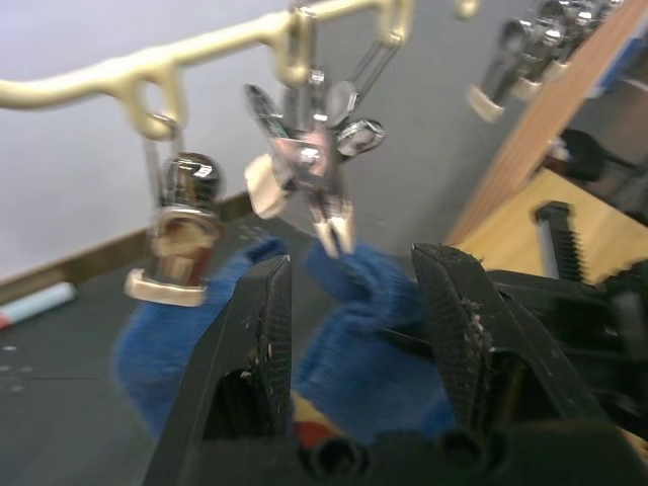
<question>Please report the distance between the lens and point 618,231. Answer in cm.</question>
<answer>52.0 centimetres.</answer>
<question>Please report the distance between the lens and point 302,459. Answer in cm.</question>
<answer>5.3 centimetres.</answer>
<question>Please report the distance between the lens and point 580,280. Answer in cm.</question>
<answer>14.7 centimetres.</answer>
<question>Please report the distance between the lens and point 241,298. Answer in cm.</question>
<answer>8.1 centimetres.</answer>
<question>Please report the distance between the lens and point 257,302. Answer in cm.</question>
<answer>7.9 centimetres.</answer>
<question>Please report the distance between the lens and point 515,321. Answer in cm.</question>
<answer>7.1 centimetres.</answer>
